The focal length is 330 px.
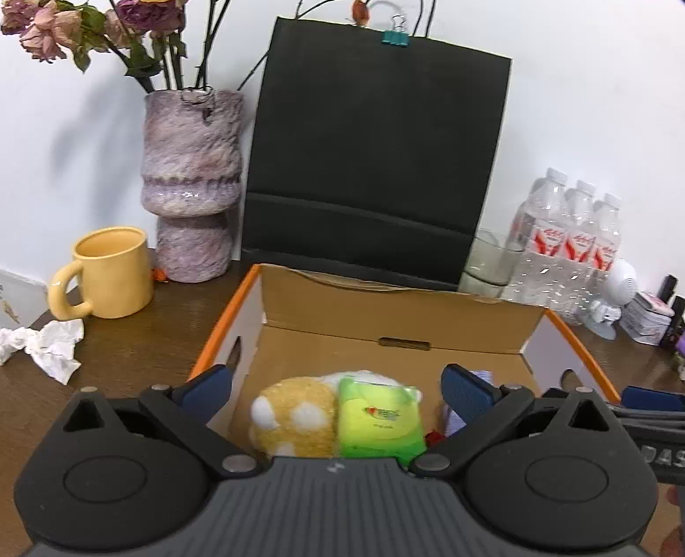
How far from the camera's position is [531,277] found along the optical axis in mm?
428

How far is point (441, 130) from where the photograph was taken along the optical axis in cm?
30.1

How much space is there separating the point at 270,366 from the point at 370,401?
0.451 ft

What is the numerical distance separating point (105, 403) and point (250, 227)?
11.88 inches

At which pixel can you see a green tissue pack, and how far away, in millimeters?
[378,425], 169 millimeters

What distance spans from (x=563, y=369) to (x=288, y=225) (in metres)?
0.34

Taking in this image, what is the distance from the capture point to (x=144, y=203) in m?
0.34

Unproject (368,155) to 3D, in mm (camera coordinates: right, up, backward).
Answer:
(27, 126, -321)

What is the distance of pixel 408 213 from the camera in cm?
34.1

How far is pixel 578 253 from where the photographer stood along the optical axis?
40.2 centimetres

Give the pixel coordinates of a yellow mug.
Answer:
(109, 273)

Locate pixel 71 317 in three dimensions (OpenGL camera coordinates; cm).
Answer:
(-28.6, -4.0, -26.0)

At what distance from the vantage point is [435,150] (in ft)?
1.02

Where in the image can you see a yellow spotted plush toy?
[295, 421]

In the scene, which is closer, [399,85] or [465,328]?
[399,85]

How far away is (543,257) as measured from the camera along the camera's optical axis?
0.41 m

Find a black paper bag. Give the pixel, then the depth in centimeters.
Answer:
(374, 167), 32.6 centimeters

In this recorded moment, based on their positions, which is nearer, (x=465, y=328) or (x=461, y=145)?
(x=461, y=145)

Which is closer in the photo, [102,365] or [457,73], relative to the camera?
[102,365]

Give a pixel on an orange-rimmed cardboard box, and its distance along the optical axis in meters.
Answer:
[224,326], 0.221 meters

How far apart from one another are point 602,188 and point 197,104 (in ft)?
1.96

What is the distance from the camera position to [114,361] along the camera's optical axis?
254 millimetres
